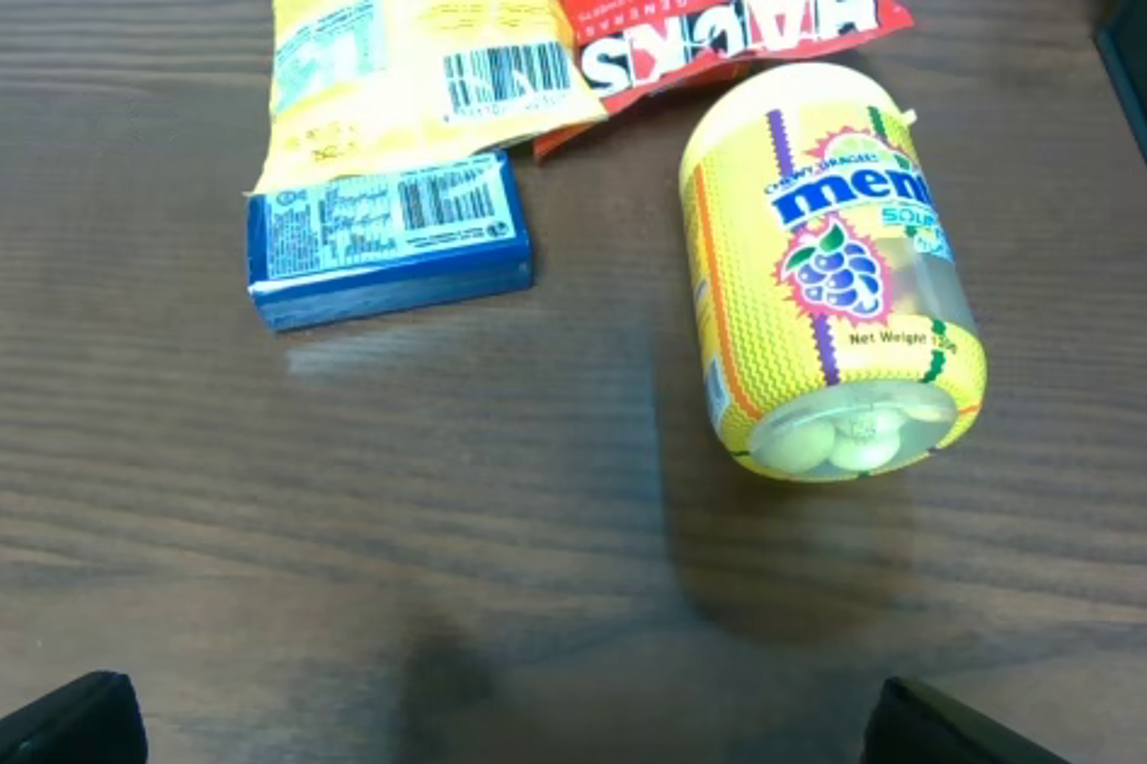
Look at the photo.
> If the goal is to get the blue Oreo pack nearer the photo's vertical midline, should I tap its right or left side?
left
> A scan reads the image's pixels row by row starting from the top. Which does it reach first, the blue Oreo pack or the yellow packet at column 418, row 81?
the yellow packet
